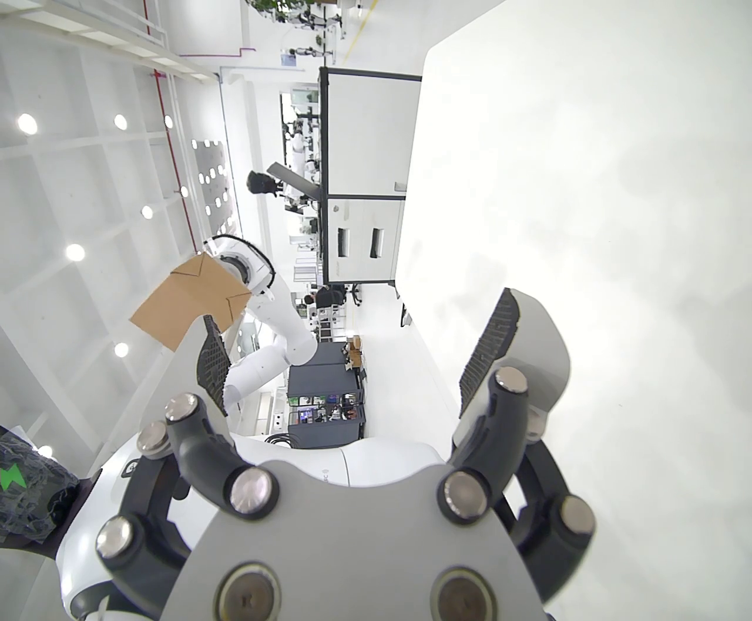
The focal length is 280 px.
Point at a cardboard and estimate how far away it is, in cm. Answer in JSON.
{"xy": [200, 287], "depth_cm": 30.6}
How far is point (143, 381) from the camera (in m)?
5.819
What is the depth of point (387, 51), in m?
2.925
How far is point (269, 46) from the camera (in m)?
5.835
